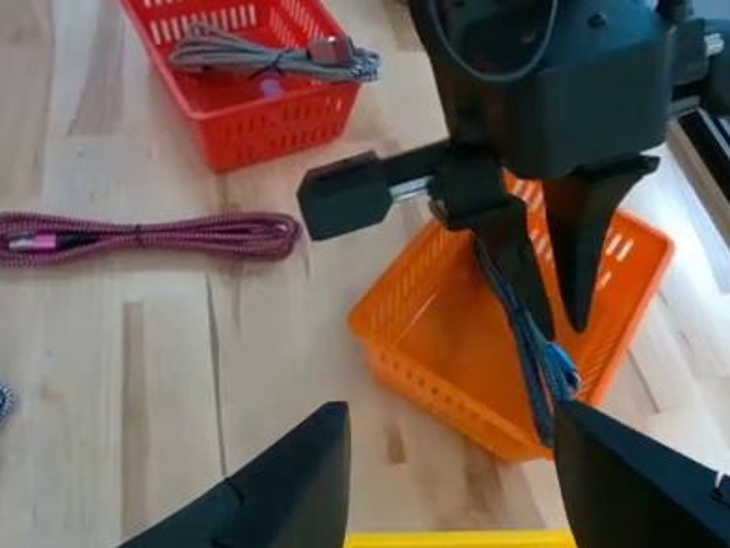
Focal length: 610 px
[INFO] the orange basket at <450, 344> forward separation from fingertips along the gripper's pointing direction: 21.5 cm
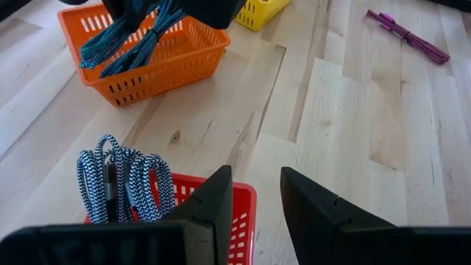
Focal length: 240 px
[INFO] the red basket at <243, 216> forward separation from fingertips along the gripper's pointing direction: 5.1 cm
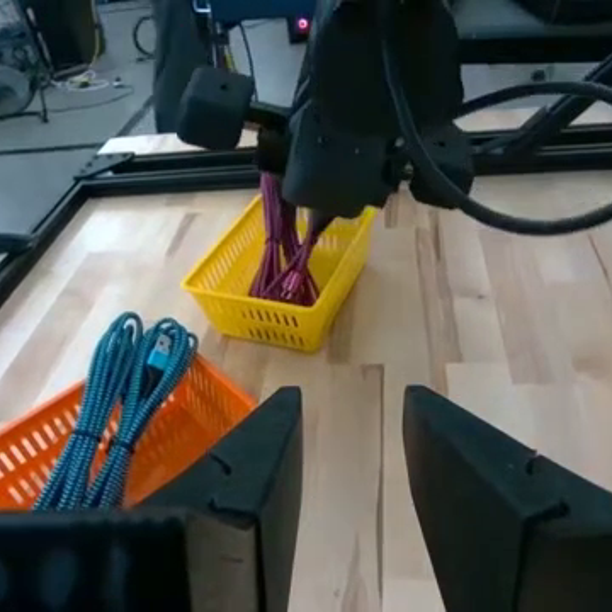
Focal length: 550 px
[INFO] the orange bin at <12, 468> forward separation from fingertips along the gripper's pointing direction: 18.5 cm
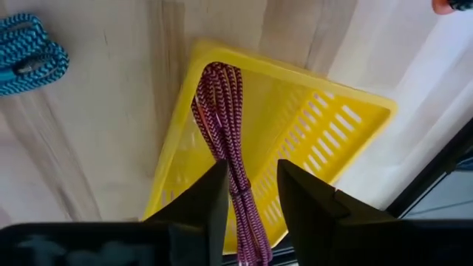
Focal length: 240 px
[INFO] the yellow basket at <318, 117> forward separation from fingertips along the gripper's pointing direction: 6.1 cm
